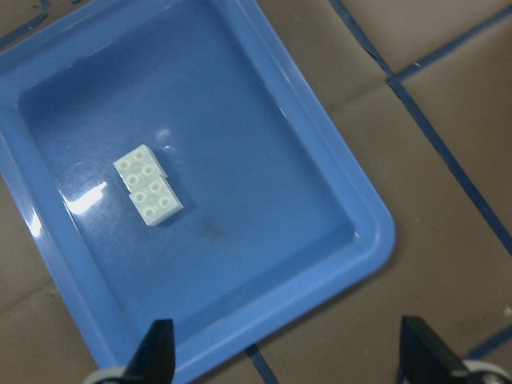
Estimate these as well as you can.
> Camera view: the block located at (155, 200) left or right of the gripper?
Left
> on the wrist cam picture how far up or down is the block located at (155, 200) from where the fingers aim
0.037 m up
> Report the distance the block located at (155, 200) lies ahead of the fingertips along the gripper's heading.
0.155 m
